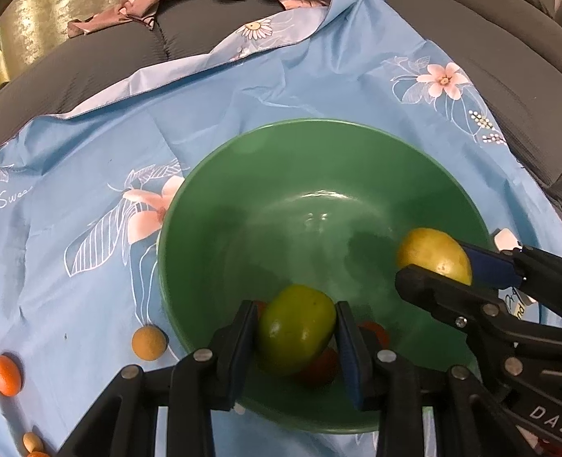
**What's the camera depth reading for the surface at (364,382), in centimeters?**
6.3 centimetres

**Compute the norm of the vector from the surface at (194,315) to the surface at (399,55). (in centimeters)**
61.6 centimetres

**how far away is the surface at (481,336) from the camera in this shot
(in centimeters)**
5.9 centimetres

